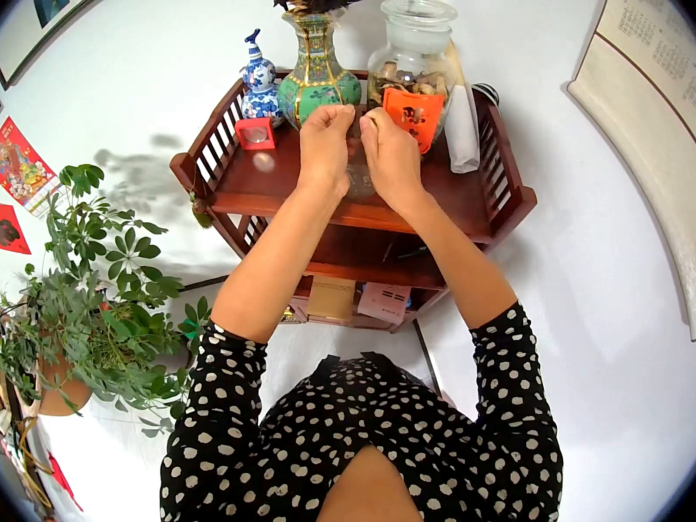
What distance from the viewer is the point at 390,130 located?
280 mm

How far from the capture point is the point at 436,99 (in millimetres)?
352

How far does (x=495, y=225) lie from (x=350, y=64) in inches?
19.68

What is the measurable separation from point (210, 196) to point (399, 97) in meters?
0.360

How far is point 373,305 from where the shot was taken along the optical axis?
808 millimetres

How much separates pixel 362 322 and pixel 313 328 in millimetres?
373

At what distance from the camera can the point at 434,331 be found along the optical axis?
1315 mm

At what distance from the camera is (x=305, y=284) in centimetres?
91.1

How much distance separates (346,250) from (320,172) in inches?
16.04

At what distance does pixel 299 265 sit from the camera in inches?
12.18

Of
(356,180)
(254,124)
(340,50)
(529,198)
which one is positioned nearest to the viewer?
(529,198)

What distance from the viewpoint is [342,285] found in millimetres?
918

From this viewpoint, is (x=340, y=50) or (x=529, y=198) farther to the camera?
(x=340, y=50)

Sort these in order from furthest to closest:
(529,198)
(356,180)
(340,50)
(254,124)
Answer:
(340,50), (254,124), (356,180), (529,198)

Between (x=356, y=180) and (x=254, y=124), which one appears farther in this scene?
(x=254, y=124)

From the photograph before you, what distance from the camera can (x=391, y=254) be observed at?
2.308 feet

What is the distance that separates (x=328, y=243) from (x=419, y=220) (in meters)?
0.384

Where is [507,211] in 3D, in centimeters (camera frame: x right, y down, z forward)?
(24.3, -7.1, 34.8)

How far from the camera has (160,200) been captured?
0.874 m

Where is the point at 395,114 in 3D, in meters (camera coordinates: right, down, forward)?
(0.074, -0.226, 0.365)

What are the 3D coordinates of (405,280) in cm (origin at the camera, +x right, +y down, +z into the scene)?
(14.8, 5.1, 67.3)

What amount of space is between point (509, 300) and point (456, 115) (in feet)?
1.098
